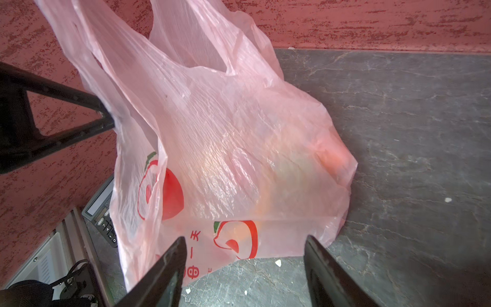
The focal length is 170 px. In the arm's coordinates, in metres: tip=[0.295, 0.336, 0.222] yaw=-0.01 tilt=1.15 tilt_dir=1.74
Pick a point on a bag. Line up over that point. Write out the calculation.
Bag: pixel (236, 166)
Going straight down, the gripper lands at: (295, 272)
Gap right in the picture ≈ -0.019 m
Gap up in the picture ≈ 0.072 m
Picture right, in the arm's axes = (cos(yaw), sin(yaw)) = (cos(-0.01), sin(-0.01)) = (1.000, -0.010)
Picture up, in the arm's axes = (-sin(yaw), cos(yaw)) = (0.010, 1.000)
Move = gap right × picture right + gap up × picture up = -0.019 × (1.000, -0.010) + 0.072 × (0.010, 1.000) = (-0.018, 0.072) m
Target = tip + move = (0.295, 0.336) + (-0.018, 0.072) = (0.277, 0.408) m
Distance to move = √((-0.018)² + 0.072²) = 0.074 m
Lined up already (within 0.02 m)? 0.074 ≥ 0.02, so no
